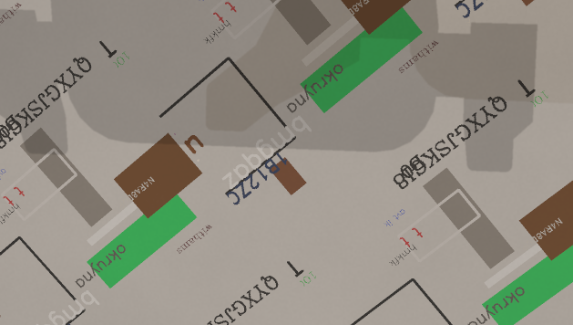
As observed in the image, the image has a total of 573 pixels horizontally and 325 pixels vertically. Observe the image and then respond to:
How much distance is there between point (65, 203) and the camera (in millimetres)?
174

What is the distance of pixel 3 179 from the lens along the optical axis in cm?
17.4

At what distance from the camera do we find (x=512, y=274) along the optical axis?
6.71 inches

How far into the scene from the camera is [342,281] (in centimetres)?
17.3

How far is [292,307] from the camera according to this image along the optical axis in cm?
17.5

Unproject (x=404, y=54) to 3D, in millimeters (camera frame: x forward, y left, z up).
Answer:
(163, -27, 24)

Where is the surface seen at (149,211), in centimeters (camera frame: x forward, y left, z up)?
(17.3, 3.3, -1.2)

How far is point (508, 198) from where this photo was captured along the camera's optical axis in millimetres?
167

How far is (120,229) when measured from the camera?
17.5 cm

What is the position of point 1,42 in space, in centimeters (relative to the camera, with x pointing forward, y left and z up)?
(16.8, 6.6, 2.8)

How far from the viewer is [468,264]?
0.560 ft

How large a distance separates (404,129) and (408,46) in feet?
0.06

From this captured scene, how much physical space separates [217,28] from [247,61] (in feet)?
0.03

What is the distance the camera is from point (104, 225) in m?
0.17
